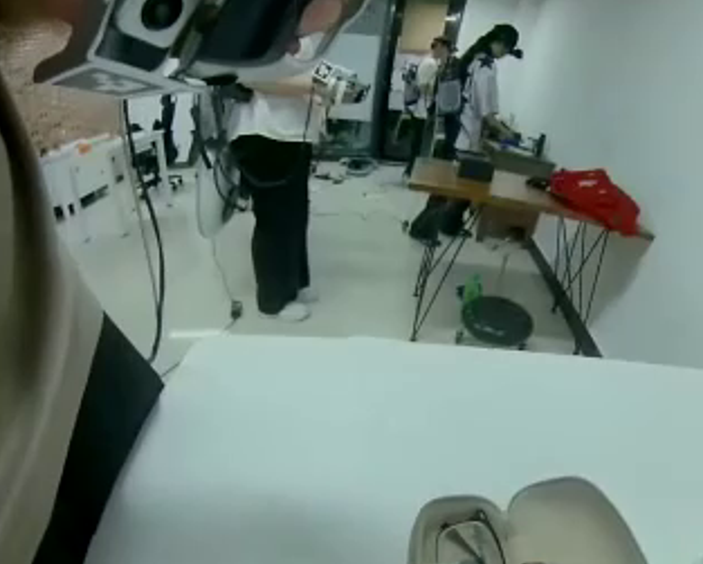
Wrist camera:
(1) Give the depth of pixel 508,111 relative to the camera. [feet]
Solution: Looks like 12.0 ft.
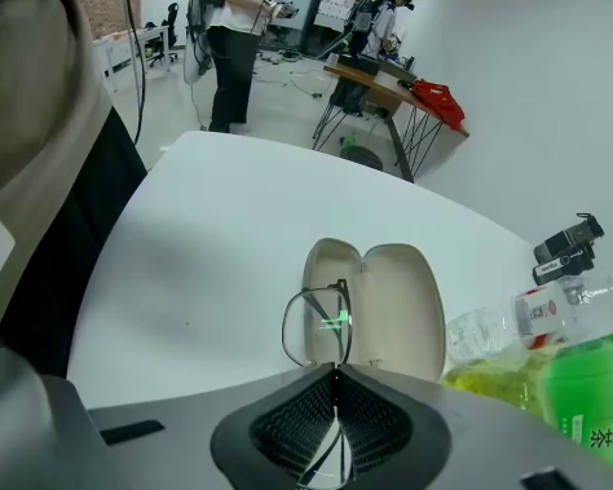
(2) Give the depth of pixel 433,175 relative to the camera. [feet]
Solution: Looks like 4.5 ft.
